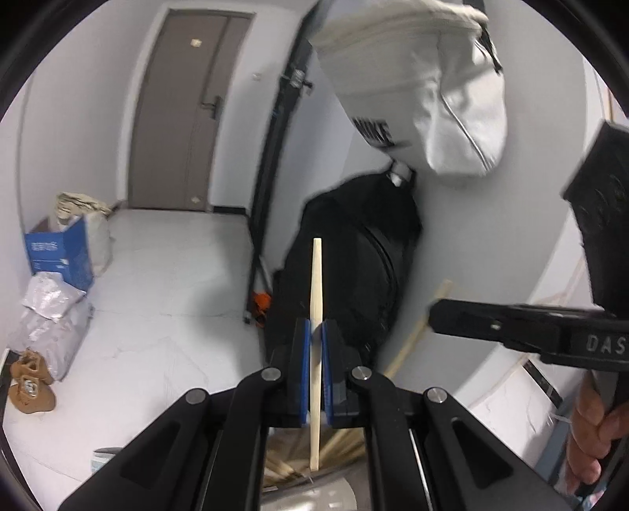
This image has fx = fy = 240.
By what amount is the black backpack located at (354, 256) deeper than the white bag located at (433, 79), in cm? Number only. 15.8
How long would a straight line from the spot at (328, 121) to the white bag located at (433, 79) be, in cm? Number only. 61.4
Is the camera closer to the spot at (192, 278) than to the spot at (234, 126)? yes
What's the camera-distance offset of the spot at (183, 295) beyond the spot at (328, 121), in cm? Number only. 37.2
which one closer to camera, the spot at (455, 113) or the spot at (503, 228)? spot at (455, 113)
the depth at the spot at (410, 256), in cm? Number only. 32.5
